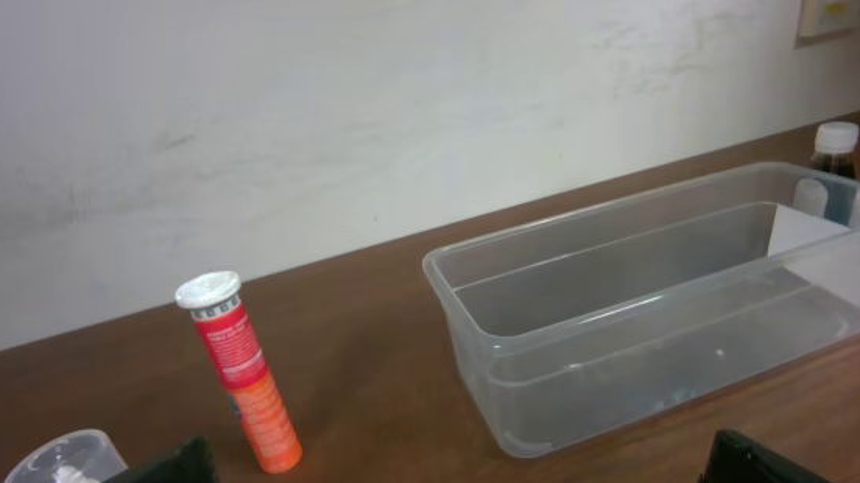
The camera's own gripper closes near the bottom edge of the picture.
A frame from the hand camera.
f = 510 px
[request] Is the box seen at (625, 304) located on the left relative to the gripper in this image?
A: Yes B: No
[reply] B: No
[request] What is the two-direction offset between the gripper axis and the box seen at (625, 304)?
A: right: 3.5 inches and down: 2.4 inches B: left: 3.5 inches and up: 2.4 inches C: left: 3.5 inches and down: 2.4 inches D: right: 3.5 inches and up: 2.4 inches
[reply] A: right: 3.5 inches and down: 2.4 inches
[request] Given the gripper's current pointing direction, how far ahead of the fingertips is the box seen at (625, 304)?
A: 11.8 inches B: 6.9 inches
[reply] B: 6.9 inches
